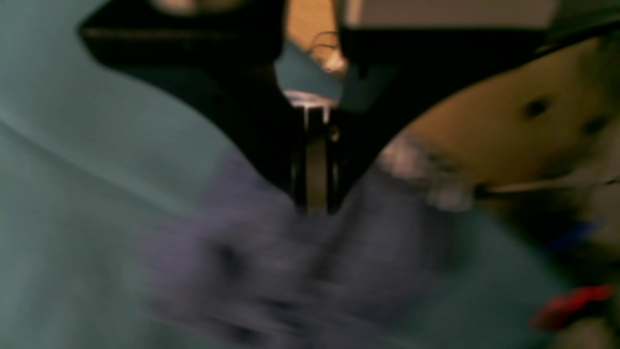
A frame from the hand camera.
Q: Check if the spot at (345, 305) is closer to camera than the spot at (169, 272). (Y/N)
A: N
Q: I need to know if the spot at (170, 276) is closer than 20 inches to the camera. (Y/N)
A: Y
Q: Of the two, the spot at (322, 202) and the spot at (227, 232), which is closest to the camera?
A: spot at (322, 202)
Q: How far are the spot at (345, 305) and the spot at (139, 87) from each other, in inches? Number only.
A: 10.5
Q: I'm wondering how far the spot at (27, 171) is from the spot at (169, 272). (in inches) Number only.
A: 4.9
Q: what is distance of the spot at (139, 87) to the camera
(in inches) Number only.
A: 7.5
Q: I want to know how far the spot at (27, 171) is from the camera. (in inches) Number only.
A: 7.2
